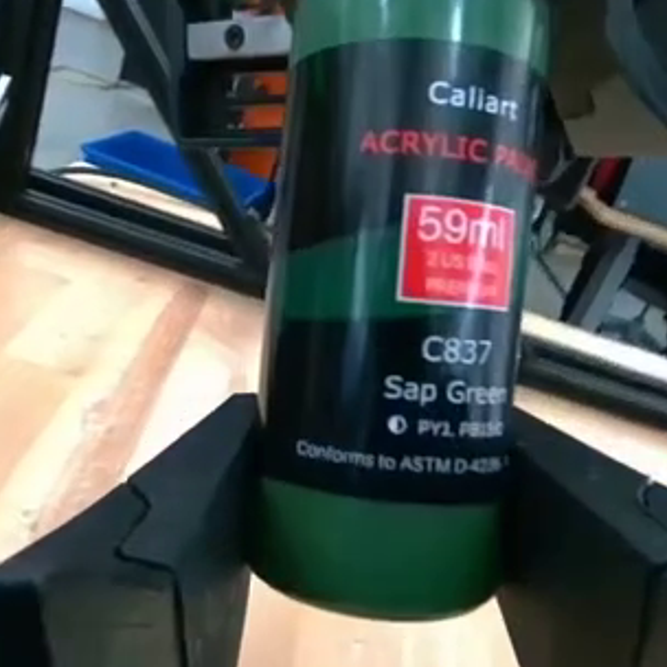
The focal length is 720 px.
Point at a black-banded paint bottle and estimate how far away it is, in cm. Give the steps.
Position in the image: (420, 51)
Endpoints: (277, 245), (526, 267)
Size in the image = sqrt((526 - 277)**2 + (267 - 245)**2) = 250 px
True size ~ 3.0 cm
Depth = focal length * true size / size in the image = 720 * 3.0 / 250 = 8.6 cm
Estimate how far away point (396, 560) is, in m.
0.078
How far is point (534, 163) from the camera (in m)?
0.087
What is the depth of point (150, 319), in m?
0.491
